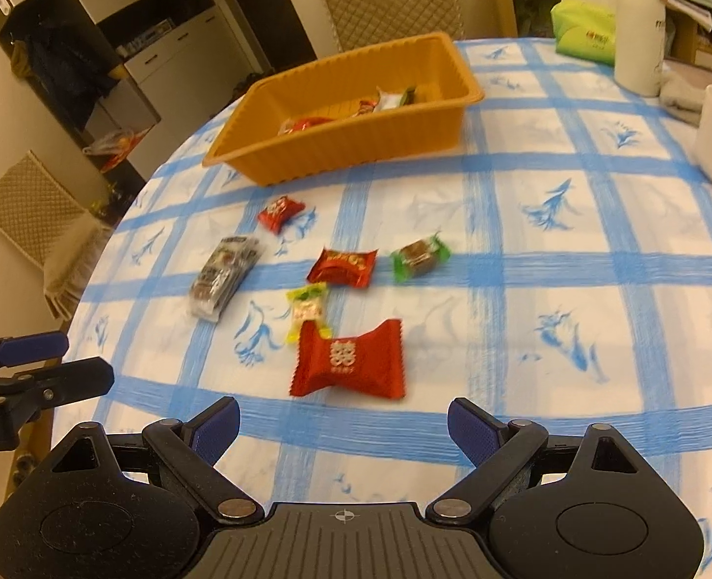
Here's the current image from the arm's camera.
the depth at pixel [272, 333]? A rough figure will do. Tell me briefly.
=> From where the picture was taken, pixel [272, 333] is about 0.27 meters away.
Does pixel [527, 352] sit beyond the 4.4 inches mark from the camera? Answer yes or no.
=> Yes
